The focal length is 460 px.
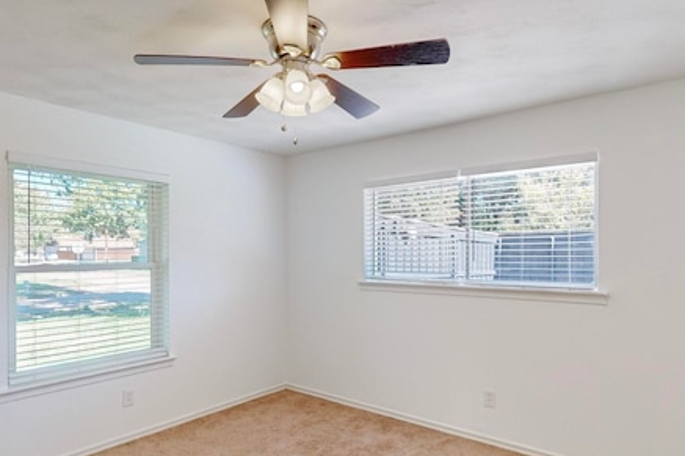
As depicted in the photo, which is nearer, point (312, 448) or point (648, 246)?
point (648, 246)

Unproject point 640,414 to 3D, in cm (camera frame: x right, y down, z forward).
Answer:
(173, 108, 248)

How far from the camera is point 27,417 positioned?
304 centimetres

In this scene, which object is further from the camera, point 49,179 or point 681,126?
point 49,179

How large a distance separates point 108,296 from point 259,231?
4.54 ft

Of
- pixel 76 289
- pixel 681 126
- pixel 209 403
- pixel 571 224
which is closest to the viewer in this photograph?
pixel 681 126

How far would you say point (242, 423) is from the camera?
369 cm

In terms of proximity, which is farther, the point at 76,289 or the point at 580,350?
the point at 76,289

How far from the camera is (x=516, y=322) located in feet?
9.94

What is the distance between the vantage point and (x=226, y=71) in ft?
8.32

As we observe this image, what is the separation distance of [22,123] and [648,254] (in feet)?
12.6

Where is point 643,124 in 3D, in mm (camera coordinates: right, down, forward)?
(1734, -595, 2538)

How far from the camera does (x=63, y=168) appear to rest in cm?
326

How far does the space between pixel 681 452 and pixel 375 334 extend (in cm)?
225

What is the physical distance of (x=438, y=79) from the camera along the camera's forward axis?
8.38 feet

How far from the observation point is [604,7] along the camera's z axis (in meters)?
1.76

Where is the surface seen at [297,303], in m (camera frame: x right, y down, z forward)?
(-0.43, 0.74, 4.58)

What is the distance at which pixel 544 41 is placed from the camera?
207 centimetres

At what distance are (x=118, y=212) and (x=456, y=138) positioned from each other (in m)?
2.56

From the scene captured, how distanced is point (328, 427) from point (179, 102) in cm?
255

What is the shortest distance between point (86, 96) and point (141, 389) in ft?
6.85

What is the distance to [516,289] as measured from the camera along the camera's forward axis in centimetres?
304

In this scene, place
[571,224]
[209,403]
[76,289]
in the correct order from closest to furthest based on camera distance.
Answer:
[571,224] < [76,289] < [209,403]
